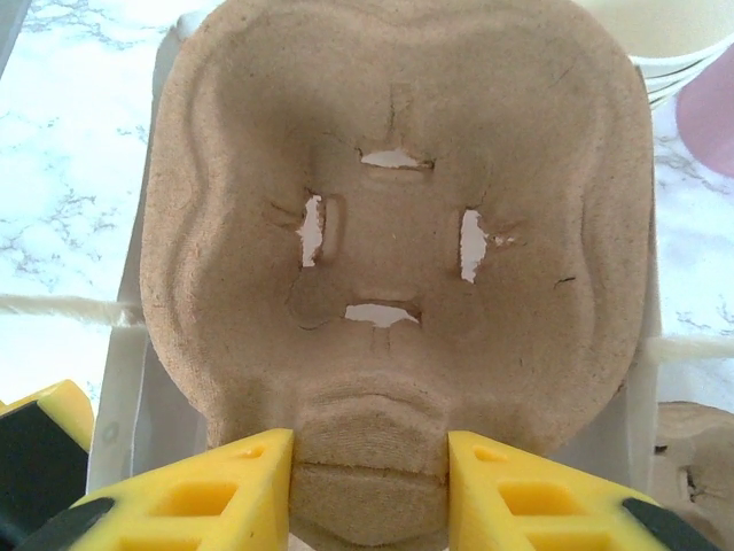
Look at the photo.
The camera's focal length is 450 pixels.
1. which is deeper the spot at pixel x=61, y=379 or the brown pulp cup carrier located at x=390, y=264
the spot at pixel x=61, y=379
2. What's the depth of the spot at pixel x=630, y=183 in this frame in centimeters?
8.9 centimeters
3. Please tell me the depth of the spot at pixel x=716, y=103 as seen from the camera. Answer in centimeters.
31.2 centimeters
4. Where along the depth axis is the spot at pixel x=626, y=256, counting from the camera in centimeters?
9.0 centimeters
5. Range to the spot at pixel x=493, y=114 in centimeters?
10.1 centimeters
